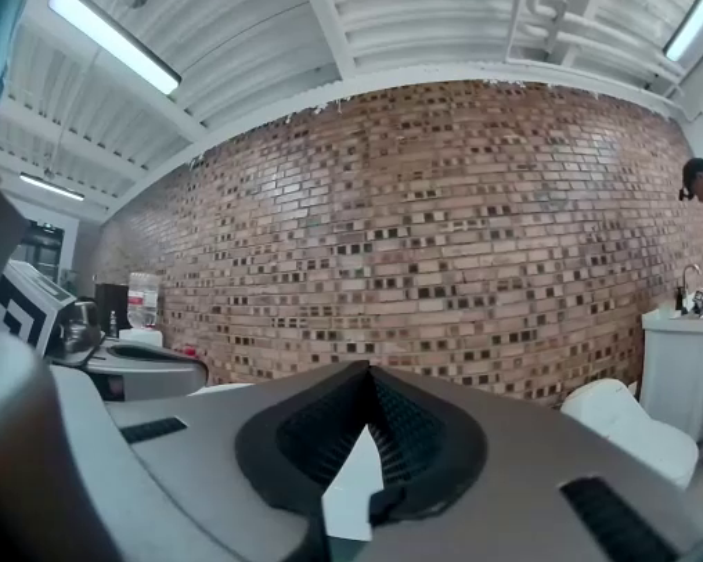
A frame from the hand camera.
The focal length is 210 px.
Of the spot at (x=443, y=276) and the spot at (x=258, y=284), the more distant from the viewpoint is the spot at (x=258, y=284).
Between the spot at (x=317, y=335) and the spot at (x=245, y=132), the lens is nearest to the spot at (x=317, y=335).
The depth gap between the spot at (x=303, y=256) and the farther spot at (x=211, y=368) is 17.5 cm.
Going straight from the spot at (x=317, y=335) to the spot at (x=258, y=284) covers 48.2 cm.
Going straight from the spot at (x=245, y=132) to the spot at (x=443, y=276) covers 188.1 cm.
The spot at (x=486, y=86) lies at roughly 85.7 cm from the camera.
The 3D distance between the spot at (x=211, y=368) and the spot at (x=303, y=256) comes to 106.9 cm.
